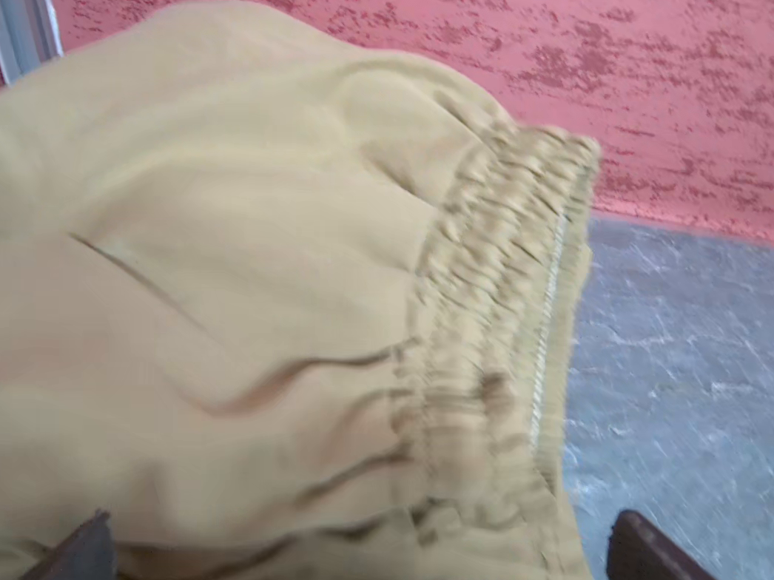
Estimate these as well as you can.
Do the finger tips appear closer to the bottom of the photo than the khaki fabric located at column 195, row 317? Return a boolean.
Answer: true
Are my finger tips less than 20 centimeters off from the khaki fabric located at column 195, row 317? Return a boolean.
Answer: true
